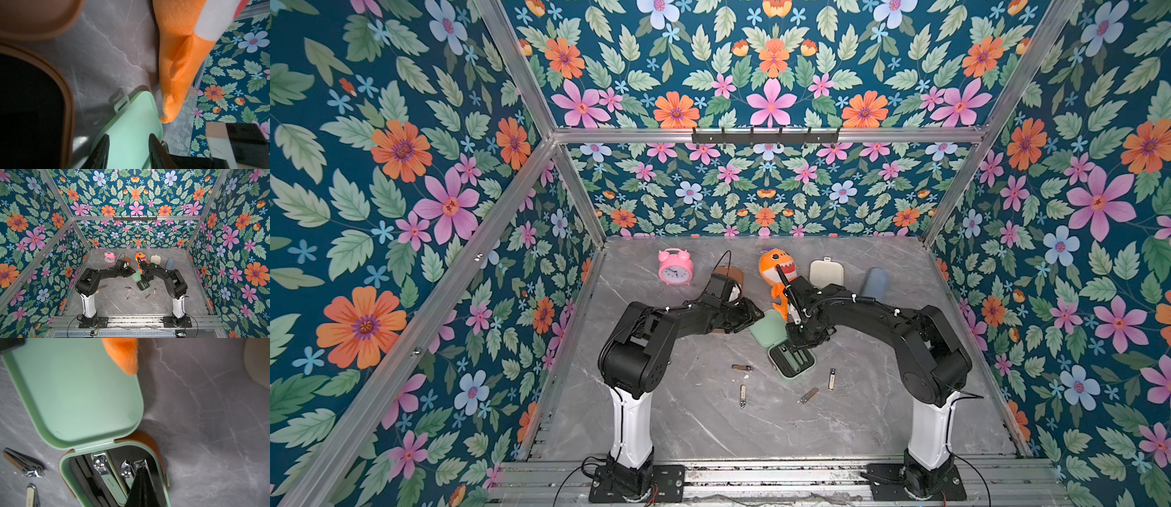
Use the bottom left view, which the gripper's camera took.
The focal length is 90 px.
The estimated depth of the clipper located at <128, 469> from the camera is 10 centimeters.
Laterally, the mint green case located at <64, 469> lies away from the gripper tips by 8 centimeters left.
The left-right offset of the clipper located at <128, 469> with respect to the end effector is 1 centimeter left.
